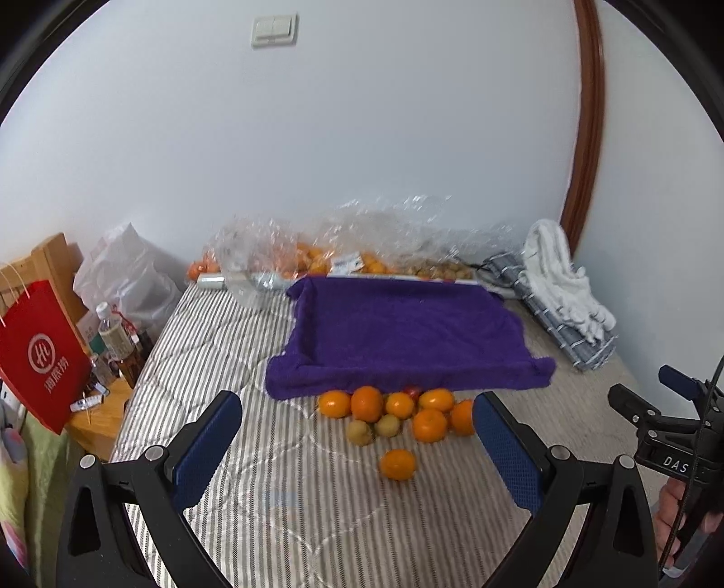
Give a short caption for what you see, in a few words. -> Gripper facing loose fruit and a lined tray
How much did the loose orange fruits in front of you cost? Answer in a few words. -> Can't tell from the photo
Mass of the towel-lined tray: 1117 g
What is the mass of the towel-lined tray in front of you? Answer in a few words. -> 1117 g
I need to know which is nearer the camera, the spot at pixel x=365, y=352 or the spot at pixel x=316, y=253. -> the spot at pixel x=365, y=352
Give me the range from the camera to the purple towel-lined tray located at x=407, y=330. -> 424mm
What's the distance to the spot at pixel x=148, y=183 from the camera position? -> 451mm
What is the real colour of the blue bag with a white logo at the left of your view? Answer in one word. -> Red
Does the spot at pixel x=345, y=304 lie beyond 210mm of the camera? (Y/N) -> Y
